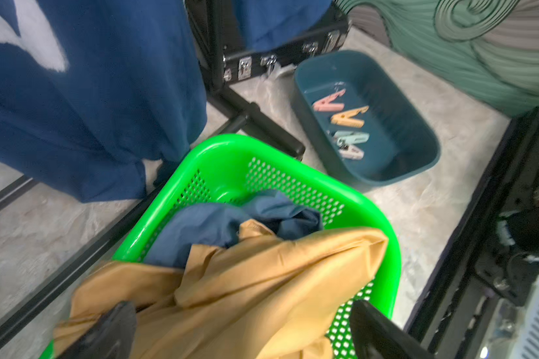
If the pink clothespin seen at (326, 103) were picked up and set down at the blue t-shirt seen at (204, 221), which way would it have moved across the image: left or right? Answer: left
Determine which of the orange clothespin seen at (349, 116) and the pale clothespin seen at (352, 151) is farther from the gripper's fingertips and name it. Answer: orange clothespin
How does the pale clothespin seen at (352, 151) compare with the blue t-shirt seen at (204, 221) in distance from the camera? Answer farther or closer. Answer: farther
